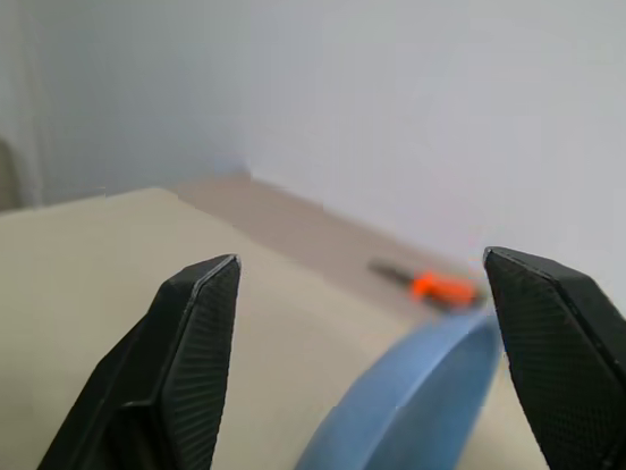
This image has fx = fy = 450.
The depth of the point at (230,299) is 9.4 centimeters.
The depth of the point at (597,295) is 6.9 centimeters.
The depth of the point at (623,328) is 6.3 centimeters.
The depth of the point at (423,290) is 55.3 centimeters.
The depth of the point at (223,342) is 8.5 centimeters.
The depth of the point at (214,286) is 8.2 centimeters.
